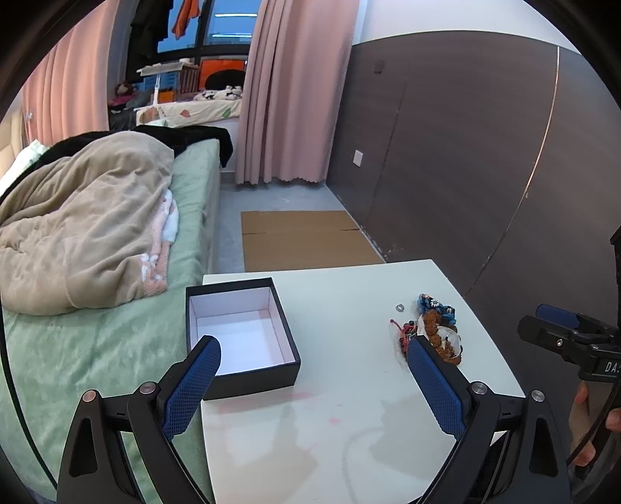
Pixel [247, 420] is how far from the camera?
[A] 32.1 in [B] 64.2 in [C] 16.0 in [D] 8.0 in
[D]
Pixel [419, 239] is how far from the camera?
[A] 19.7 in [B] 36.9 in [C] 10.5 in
[B]
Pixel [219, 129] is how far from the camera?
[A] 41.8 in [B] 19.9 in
[A]
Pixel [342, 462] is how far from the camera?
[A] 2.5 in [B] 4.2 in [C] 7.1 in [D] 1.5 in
[C]
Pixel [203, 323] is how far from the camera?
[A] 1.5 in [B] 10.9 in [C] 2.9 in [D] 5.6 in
[B]
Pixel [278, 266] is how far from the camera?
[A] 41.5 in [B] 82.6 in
[A]
